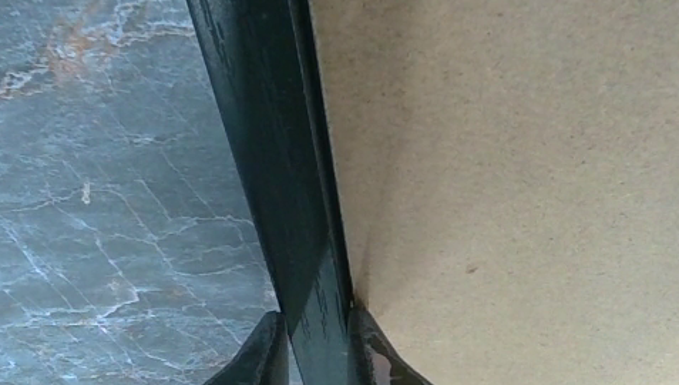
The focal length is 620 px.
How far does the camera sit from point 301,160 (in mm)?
121

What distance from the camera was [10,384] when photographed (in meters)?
0.205

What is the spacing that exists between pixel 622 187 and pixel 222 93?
82 millimetres

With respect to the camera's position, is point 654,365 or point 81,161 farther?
point 654,365

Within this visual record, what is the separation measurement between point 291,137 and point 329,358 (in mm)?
73

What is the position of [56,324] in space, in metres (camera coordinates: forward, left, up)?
(0.177, 0.084, -0.039)

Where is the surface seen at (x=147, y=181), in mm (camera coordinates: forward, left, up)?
(134, 42, 2)

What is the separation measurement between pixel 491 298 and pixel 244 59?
89mm

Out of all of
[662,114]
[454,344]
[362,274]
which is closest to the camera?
[662,114]

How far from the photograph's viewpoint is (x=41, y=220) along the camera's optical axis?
0.145 metres

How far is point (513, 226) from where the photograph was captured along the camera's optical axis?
137mm

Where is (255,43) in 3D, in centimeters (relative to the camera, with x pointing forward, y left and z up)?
(10.3, 1.4, 2.4)

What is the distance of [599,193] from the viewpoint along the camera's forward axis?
128mm

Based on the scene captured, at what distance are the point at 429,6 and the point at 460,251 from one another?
6.2 centimetres

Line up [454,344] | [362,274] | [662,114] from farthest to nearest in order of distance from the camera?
[454,344] → [362,274] → [662,114]

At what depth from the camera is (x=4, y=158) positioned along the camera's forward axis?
0.431ft

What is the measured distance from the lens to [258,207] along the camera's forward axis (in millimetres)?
131

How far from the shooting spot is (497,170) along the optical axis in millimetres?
126

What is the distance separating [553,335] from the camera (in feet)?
0.538

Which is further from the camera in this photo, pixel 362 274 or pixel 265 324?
pixel 362 274

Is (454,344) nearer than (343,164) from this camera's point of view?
No

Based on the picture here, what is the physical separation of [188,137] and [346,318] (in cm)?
6.1

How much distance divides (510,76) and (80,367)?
0.527ft
